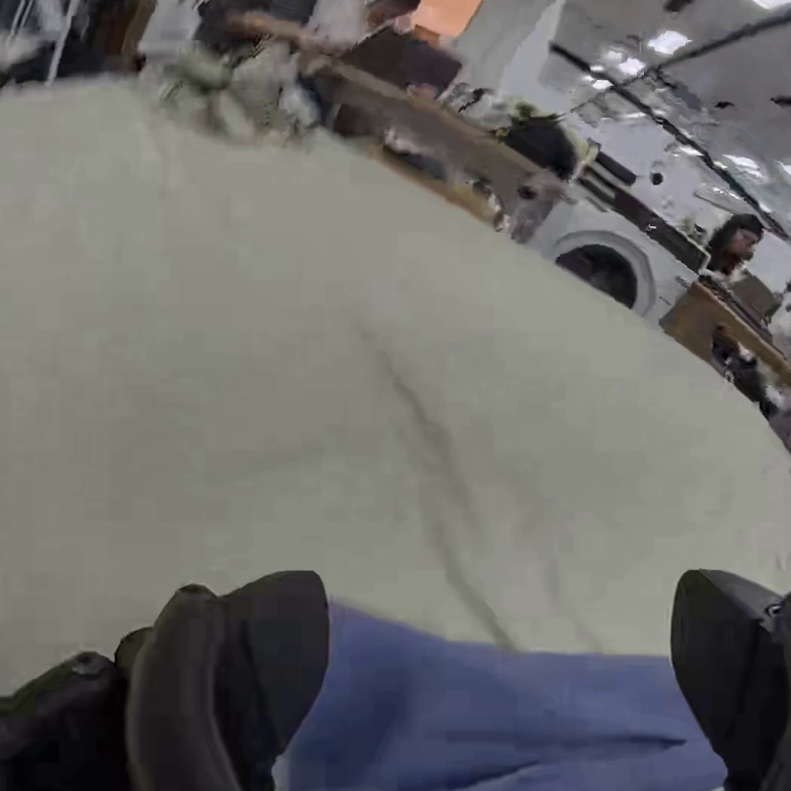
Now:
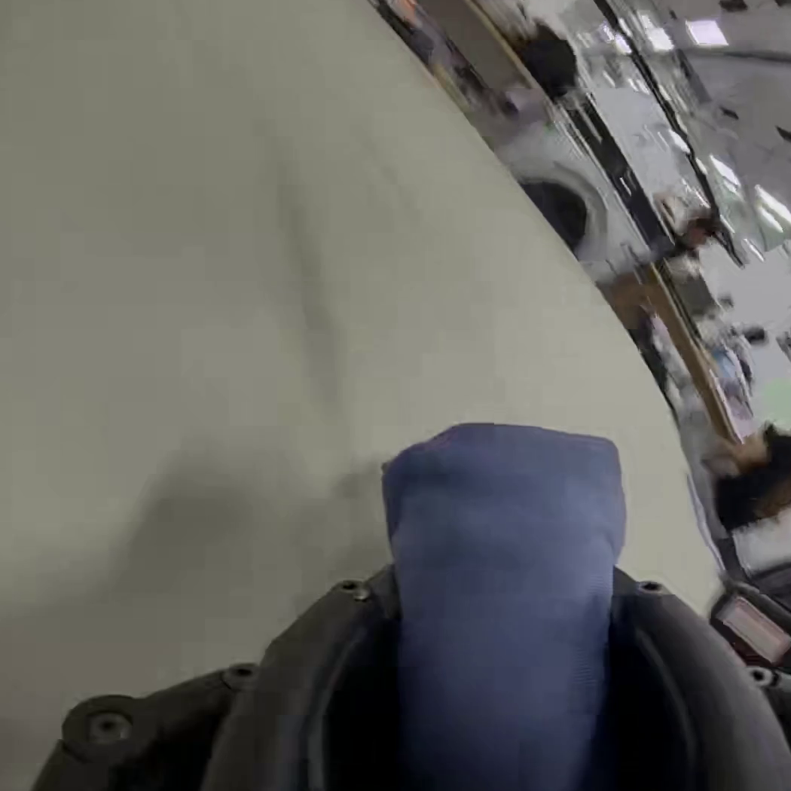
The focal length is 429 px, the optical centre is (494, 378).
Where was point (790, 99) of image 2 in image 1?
[768, 66]
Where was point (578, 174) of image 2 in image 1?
[607, 232]
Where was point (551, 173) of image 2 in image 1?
[583, 241]
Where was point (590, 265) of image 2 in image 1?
[648, 311]
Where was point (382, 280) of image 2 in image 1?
[472, 407]
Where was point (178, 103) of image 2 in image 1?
[288, 328]
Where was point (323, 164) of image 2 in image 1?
[401, 334]
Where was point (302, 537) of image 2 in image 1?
[467, 589]
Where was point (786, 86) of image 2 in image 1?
[760, 54]
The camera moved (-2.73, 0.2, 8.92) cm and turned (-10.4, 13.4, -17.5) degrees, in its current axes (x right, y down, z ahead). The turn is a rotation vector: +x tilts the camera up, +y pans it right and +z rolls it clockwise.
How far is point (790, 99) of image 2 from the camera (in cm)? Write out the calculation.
In image 1: (768, 66)
Lens distortion: too large to triangulate
Depth by eye ~ 552.9 cm
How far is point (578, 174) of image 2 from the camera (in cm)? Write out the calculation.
In image 1: (607, 232)
Lens distortion: too large to triangulate
Depth by eye ~ 125.7 cm
